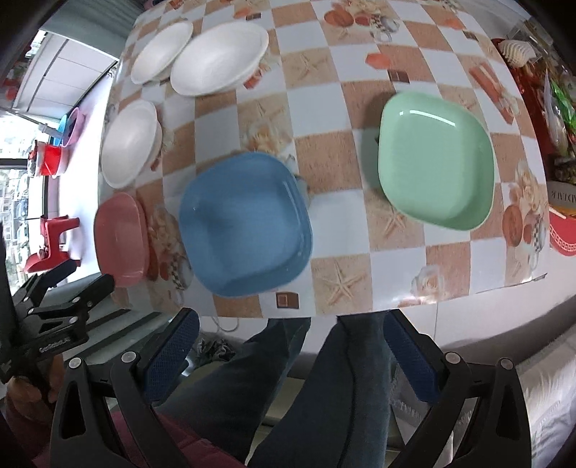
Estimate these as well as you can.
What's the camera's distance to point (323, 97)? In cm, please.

22.4

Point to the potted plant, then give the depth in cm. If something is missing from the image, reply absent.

absent

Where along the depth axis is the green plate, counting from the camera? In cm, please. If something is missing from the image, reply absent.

20.6

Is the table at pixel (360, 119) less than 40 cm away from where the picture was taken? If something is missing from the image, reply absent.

Yes

